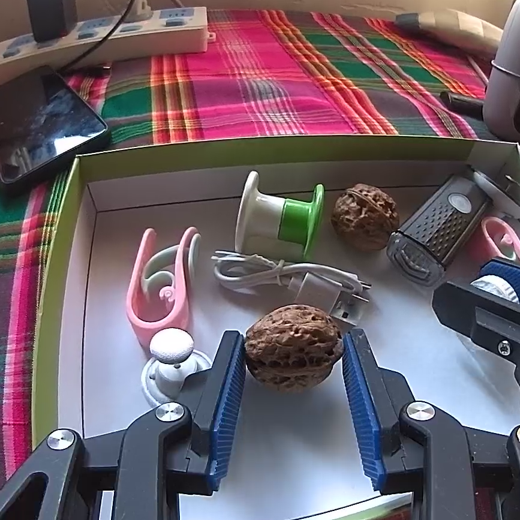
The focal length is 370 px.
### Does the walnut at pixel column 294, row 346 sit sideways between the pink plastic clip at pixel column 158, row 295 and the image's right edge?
Yes

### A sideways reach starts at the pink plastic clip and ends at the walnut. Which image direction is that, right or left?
Right

